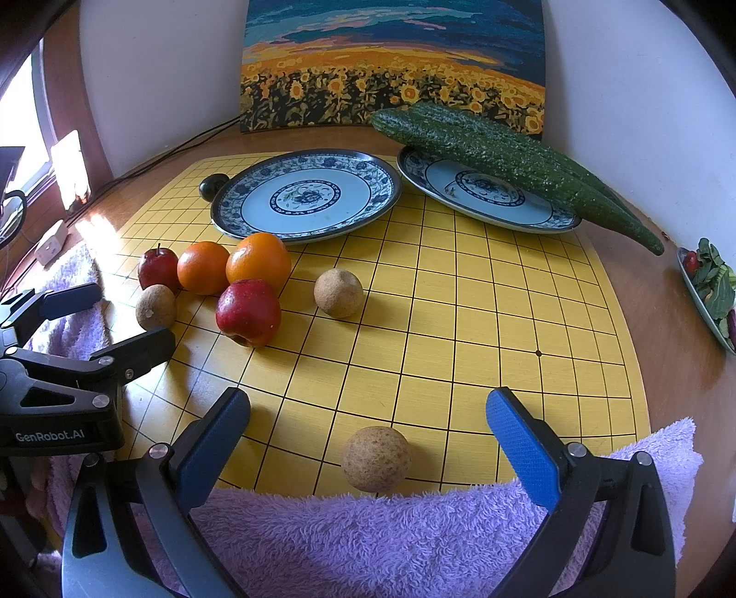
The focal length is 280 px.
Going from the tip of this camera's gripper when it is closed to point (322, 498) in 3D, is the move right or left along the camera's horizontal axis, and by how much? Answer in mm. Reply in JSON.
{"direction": "left", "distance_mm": 18}

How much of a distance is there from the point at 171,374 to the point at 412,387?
12.0cm

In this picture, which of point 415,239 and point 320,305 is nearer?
point 320,305

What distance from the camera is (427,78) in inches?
12.04

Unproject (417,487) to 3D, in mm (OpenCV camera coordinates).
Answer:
(18, 68, 91)

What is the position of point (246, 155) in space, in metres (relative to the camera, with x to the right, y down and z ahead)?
(-0.149, -0.186, 0.285)

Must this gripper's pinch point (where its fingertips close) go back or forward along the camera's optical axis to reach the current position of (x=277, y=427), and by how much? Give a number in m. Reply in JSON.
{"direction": "back", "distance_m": 0.024}

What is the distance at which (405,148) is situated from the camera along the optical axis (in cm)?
23.8

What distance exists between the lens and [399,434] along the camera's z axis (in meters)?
0.09

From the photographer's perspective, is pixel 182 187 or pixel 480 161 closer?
pixel 480 161

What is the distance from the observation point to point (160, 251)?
0.445 feet

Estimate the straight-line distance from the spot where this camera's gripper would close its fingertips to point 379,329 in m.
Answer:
0.03

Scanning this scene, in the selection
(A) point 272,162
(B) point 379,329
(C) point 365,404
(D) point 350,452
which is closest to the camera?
(D) point 350,452

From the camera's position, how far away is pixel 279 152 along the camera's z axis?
0.911ft

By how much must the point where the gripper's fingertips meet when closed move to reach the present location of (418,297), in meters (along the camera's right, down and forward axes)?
(0.025, -0.042, 0.019)

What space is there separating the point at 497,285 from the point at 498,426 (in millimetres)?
90

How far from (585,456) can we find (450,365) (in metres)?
0.08

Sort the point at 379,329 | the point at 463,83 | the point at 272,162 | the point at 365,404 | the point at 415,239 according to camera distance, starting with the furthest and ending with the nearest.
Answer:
1. the point at 463,83
2. the point at 272,162
3. the point at 415,239
4. the point at 379,329
5. the point at 365,404

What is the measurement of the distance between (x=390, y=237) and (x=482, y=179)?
0.13 m

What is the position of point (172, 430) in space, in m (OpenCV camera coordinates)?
(-0.091, 0.056, 0.099)

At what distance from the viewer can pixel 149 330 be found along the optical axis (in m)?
0.11

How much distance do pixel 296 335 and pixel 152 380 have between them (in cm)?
8.5

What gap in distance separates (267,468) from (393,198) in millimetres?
172

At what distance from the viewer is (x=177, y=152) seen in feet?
1.18

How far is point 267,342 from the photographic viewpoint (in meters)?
0.12

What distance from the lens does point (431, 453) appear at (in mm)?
99

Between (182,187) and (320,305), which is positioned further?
(182,187)
